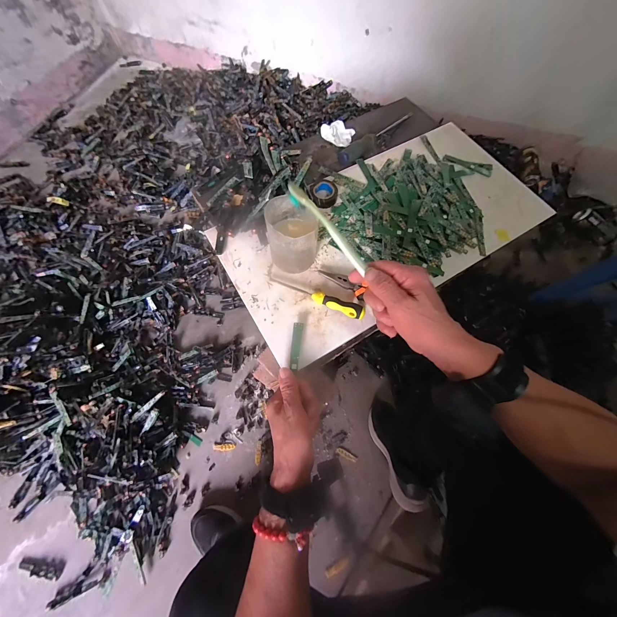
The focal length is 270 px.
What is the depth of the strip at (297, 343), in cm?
38.7
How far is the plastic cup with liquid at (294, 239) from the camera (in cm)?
40.4
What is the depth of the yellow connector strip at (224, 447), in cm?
75.1
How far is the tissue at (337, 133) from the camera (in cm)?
58.2
